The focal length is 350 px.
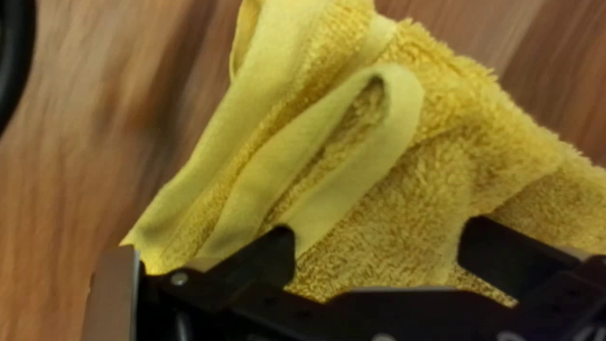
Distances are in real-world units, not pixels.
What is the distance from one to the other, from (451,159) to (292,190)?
0.195 feet

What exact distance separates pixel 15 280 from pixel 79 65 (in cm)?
9.9

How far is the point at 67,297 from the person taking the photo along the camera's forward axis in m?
0.157

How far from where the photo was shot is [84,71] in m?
0.127

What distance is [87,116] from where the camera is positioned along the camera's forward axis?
0.434ft

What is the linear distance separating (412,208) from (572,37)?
88 mm

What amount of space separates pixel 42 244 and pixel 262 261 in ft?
0.332

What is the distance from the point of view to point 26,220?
0.471 feet

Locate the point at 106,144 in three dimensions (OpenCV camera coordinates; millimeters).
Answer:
(-76, -10, 136)

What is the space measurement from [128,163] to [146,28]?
0.170 feet

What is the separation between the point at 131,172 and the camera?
0.462 ft

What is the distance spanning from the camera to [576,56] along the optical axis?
0.442ft

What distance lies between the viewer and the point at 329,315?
78 mm

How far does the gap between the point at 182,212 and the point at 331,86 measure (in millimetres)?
75

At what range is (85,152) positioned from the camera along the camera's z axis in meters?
0.137

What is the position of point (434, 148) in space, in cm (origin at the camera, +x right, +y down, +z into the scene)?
(4.8, -0.8, 12.6)

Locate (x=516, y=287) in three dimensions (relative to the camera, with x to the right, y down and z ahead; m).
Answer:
(0.074, 0.041, 0.121)

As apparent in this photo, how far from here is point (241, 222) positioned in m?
0.133
